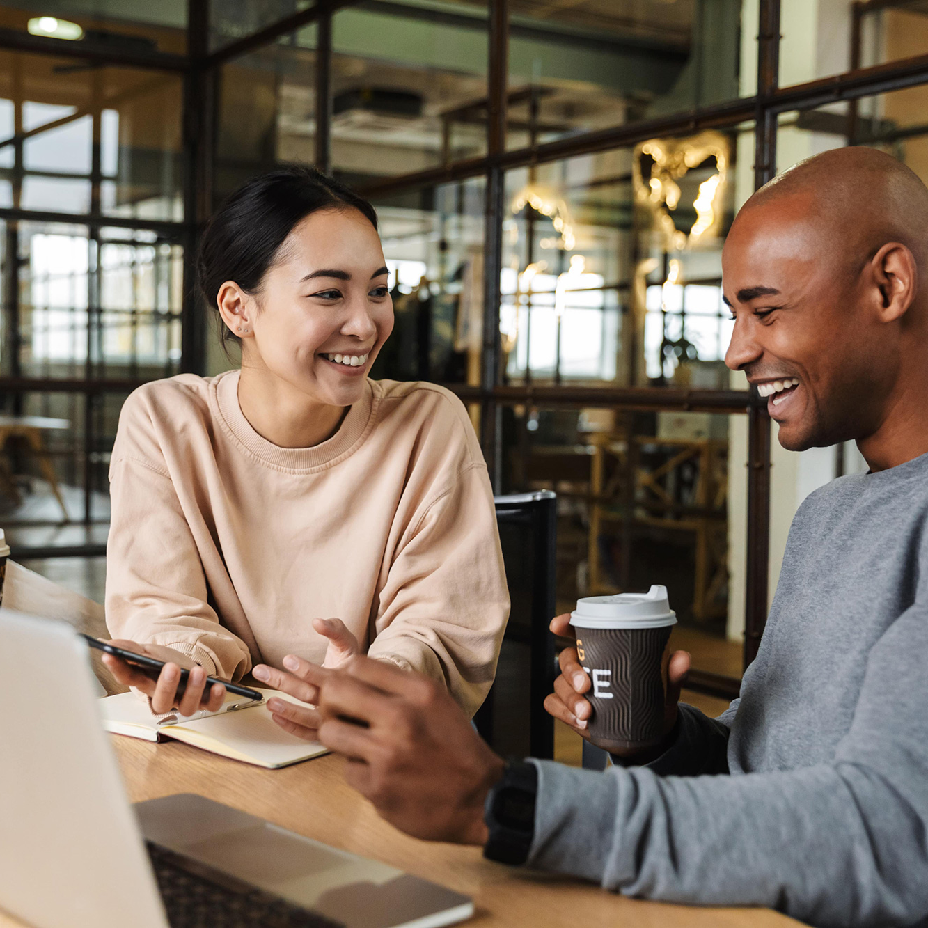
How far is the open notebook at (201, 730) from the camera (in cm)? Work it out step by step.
Endpoints: (99, 700), (327, 752)
Physical span: about 23.2 cm
Span in the image = sqrt((327 - 99)^2 + (752 - 700)^2) = 234 px
Focal length: about 1140 px
Depth = focal length * physical span / span in the image = 1140 * 23.2 / 234 = 113.0 cm
